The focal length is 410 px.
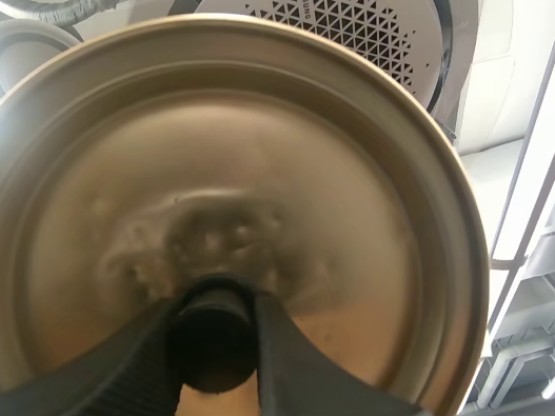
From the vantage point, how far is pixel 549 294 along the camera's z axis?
331.1cm

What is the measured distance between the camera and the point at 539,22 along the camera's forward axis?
2.005m

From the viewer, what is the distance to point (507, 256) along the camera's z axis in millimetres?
1950

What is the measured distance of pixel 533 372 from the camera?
4.082 meters

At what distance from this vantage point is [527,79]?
2.104m

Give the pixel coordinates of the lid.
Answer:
[268, 174]

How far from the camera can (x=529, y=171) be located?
162.0 centimetres

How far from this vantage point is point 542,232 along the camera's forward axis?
1.932m

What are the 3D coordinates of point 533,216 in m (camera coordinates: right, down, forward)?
(1.095, 0.036, 1.773)

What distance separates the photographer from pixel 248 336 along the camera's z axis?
0.112 m
